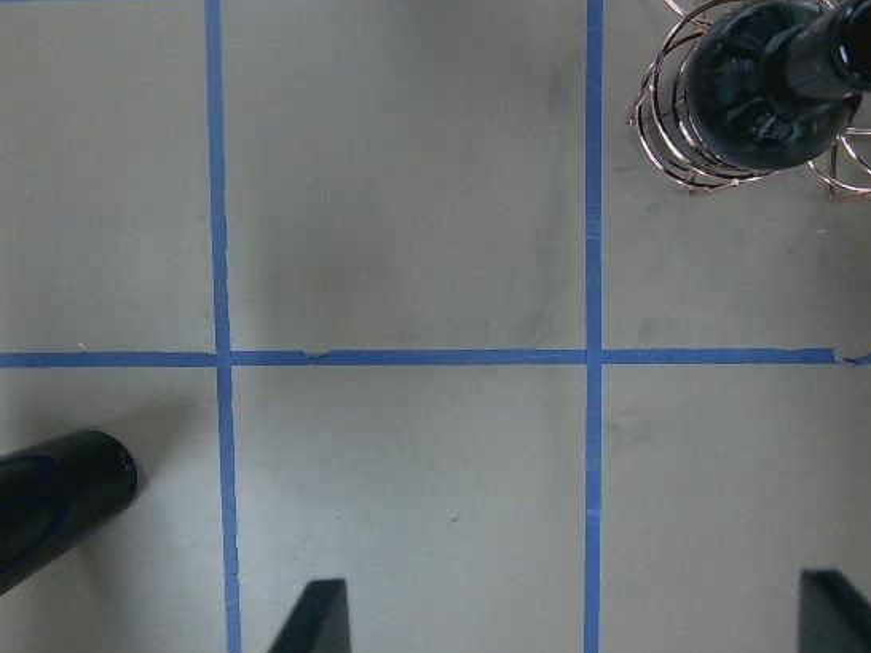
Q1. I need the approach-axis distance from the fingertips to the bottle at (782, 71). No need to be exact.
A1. 12 centimetres

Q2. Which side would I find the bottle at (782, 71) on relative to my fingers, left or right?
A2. Right

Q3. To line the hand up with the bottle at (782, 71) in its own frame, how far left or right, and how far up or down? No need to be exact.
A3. Right by 8 centimetres, then up by 14 centimetres

